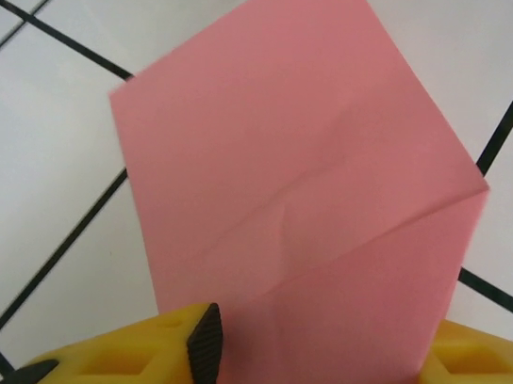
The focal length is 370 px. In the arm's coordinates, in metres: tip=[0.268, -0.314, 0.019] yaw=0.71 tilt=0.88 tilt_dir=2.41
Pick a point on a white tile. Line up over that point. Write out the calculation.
White tile: at (57, 157)
Going straight down, the gripper lands at: (296, 321)
Error right in the image: about -0.092 m
Error up in the image: about 0.060 m
Image right, in the arm's axes = (cos(yaw), sin(yaw)) = (cos(0.71), sin(0.71)) = (0.758, 0.652)
Image up, in the arm's axes = (-sin(yaw), cos(yaw)) = (-0.652, 0.758)
Move = error right * image right + error up * image up = -0.092 * (0.758, 0.652) + 0.060 * (-0.652, 0.758) = (-0.109, -0.015) m
Target = tip + move = (0.268, -0.314) + (-0.109, -0.015) = (0.159, -0.329) m
Length of the move = sqrt((-0.109)^2 + (-0.015)^2) = 0.110 m
Already lined up (within 0.02 m)? 0.110 >= 0.02, so no
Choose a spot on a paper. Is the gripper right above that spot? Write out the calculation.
Paper: at (309, 193)
Going straight down, the gripper lands at: (296, 321)
Error right in the image: about 0.004 m
Error up in the image: about 0.035 m
Image right, in the arm's axes = (cos(yaw), sin(yaw)) = (cos(0.71), sin(0.71)) = (0.758, 0.652)
Image up, in the arm's axes = (-sin(yaw), cos(yaw)) = (-0.652, 0.758)
Move = error right * image right + error up * image up = 0.004 * (0.758, 0.652) + 0.035 * (-0.652, 0.758) = (-0.020, 0.029) m
Target = tip + move = (0.268, -0.314) + (-0.020, 0.029) = (0.248, -0.285) m
Length of the move = sqrt((-0.020)^2 + 0.029^2) = 0.035 m
Lined up (within 0.02 m)? 0.035 >= 0.02, so no
